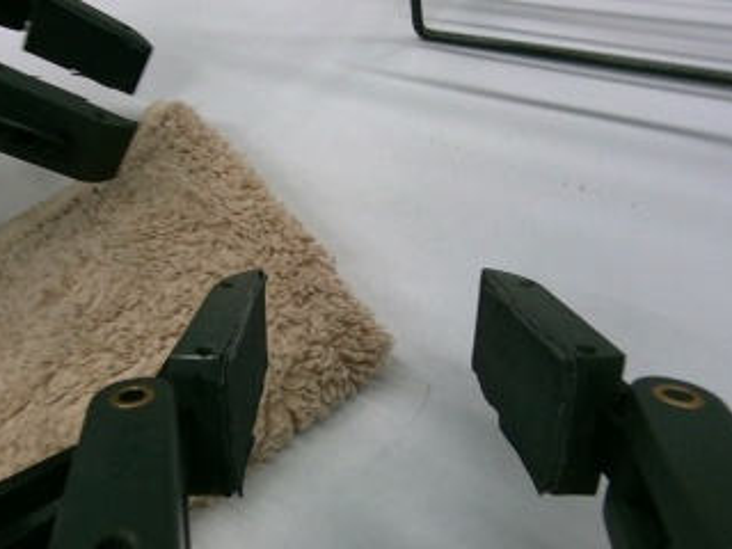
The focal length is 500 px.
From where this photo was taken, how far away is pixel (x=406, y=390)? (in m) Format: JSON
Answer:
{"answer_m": 0.133}
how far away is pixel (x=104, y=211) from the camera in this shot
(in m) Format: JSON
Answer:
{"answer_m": 0.178}
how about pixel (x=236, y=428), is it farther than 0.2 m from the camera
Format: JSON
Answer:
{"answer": false}
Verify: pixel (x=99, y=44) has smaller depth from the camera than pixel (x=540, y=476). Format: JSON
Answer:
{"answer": false}
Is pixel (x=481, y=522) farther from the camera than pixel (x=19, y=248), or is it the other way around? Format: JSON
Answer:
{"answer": "pixel (x=19, y=248)"}
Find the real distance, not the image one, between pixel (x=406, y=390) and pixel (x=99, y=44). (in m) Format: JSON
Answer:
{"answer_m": 0.174}
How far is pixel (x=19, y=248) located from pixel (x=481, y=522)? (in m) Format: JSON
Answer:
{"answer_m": 0.179}
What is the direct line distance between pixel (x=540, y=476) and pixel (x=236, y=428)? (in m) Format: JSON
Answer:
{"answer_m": 0.047}
